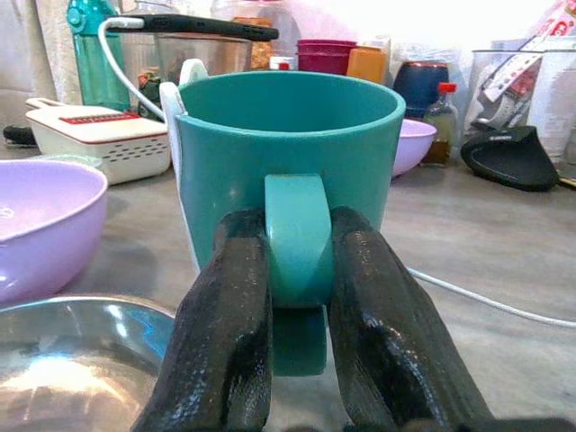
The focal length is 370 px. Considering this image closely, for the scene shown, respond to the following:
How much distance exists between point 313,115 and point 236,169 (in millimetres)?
85

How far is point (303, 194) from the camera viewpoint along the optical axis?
0.09 m

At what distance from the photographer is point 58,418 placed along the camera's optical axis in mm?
144

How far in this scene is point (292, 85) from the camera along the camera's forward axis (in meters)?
0.17

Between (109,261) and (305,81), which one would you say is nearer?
(305,81)

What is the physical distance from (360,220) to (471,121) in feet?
1.64

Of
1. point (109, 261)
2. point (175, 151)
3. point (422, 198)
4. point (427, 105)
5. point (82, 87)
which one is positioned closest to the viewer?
point (175, 151)

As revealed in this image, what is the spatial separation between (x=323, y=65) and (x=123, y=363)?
0.49 meters

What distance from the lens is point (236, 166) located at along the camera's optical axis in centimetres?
9.7

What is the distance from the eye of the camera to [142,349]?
0.16 metres

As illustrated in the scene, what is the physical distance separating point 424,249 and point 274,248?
0.810ft

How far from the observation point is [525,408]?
15.9 centimetres

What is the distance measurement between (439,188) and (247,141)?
393 mm

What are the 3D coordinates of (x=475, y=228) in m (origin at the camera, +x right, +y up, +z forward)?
(0.174, -0.017, 0.335)

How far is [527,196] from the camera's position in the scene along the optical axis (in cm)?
41.7

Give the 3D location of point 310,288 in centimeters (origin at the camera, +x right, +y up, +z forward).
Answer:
(0.4, -1.6, 7.4)

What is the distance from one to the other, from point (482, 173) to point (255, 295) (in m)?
0.48

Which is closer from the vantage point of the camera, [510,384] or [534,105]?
[510,384]

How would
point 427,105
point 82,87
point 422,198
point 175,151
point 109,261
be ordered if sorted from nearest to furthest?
point 175,151
point 109,261
point 422,198
point 427,105
point 82,87

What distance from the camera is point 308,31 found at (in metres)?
0.62

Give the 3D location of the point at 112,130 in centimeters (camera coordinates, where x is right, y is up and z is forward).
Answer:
(-19.4, 8.8, 40.0)

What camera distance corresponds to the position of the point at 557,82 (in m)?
0.44
